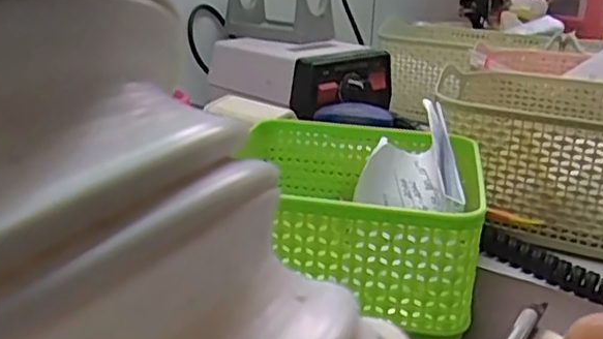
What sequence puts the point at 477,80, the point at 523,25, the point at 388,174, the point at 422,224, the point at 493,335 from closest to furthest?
1. the point at 422,224
2. the point at 493,335
3. the point at 388,174
4. the point at 477,80
5. the point at 523,25

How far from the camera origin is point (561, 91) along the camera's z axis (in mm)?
483

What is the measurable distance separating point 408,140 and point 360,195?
6.4cm

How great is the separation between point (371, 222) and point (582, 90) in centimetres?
26.6

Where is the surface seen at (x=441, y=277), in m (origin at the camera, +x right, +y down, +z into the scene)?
(0.060, 0.046, 0.286)

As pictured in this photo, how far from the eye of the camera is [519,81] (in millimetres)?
494

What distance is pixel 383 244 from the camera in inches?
11.29

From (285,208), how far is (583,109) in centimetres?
28.8

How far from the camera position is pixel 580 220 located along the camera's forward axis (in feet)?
1.255

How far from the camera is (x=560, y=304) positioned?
33.7 cm

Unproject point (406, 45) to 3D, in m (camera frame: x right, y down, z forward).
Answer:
(0.105, -0.123, 0.663)

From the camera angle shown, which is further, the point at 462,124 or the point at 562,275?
the point at 462,124

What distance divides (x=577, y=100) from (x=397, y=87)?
0.731 feet

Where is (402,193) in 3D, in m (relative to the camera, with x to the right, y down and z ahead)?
(0.055, 0.013, 0.365)

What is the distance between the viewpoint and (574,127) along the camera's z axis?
373 mm

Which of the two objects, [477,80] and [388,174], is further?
[477,80]

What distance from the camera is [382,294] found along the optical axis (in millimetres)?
294

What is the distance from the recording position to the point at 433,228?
0.279 metres

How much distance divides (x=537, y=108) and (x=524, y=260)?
0.533ft

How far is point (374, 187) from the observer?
1.165 ft

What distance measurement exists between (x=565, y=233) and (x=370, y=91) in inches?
8.96

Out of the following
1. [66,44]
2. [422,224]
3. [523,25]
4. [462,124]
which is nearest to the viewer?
[422,224]

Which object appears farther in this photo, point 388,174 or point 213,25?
point 213,25
